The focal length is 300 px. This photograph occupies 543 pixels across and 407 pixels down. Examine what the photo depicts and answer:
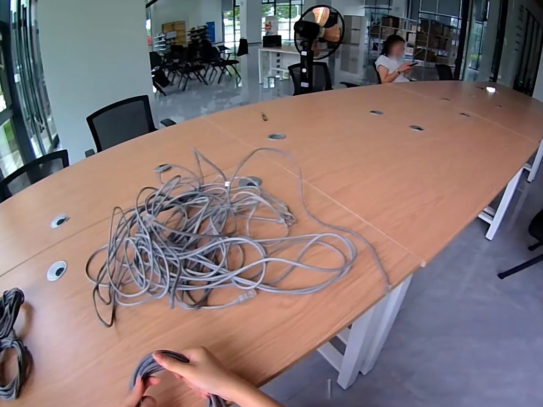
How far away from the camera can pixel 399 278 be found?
51.4cm

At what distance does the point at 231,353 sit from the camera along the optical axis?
1.330 feet

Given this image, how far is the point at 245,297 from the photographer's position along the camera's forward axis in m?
0.494

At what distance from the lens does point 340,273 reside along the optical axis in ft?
1.711

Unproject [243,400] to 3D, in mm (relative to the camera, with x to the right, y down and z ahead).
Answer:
(-44, 243, 310)

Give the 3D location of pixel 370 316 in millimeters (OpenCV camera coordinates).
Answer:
(256, 298, 704)

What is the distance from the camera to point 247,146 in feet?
3.462

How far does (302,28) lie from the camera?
68.50 inches

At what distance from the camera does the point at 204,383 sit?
0.318 metres

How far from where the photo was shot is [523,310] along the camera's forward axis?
1128mm

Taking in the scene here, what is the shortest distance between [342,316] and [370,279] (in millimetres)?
96

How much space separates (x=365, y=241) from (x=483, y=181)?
57.4 cm

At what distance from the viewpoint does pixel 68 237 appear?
667 millimetres

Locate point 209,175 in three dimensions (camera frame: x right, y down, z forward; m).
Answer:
(-0.175, -0.078, 0.810)
